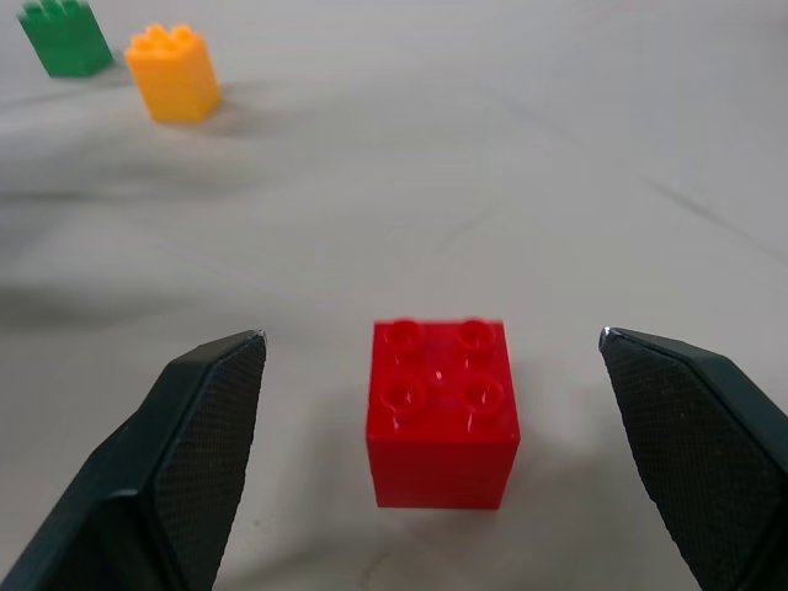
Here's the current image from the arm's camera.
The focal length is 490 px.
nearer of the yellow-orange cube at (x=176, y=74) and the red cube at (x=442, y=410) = The red cube.
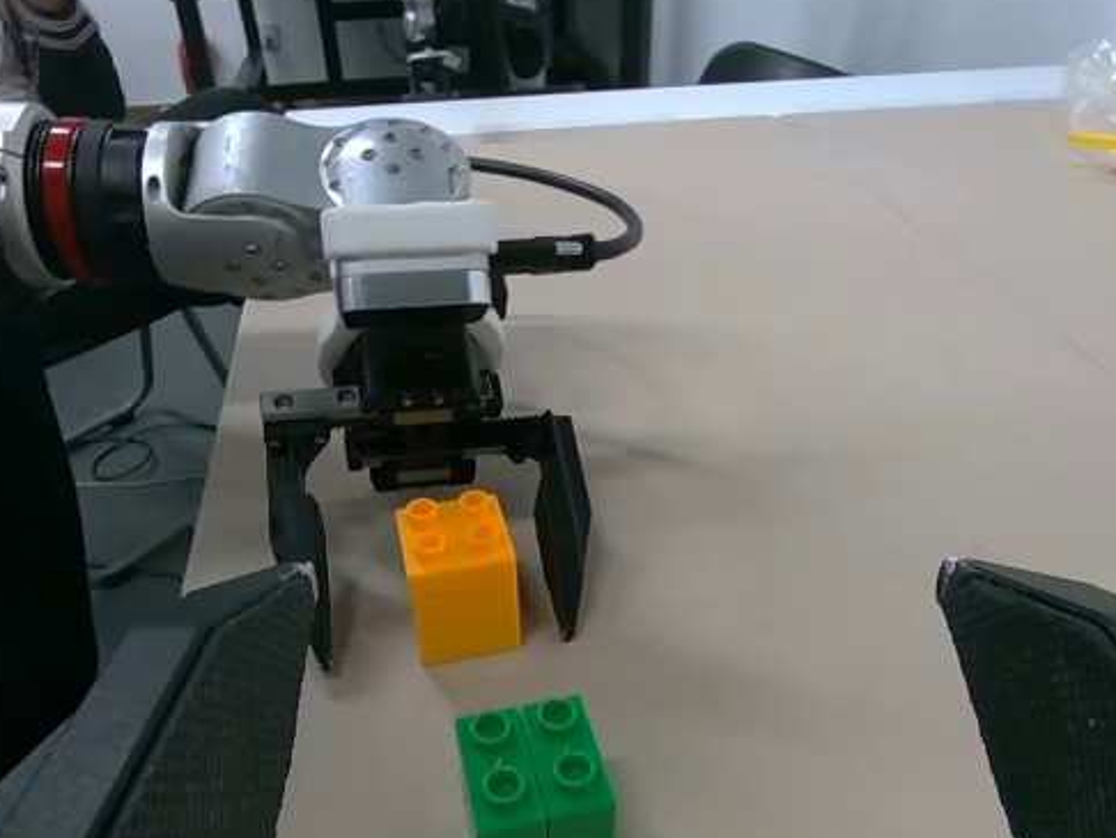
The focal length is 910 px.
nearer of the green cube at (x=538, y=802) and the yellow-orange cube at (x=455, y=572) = The green cube.
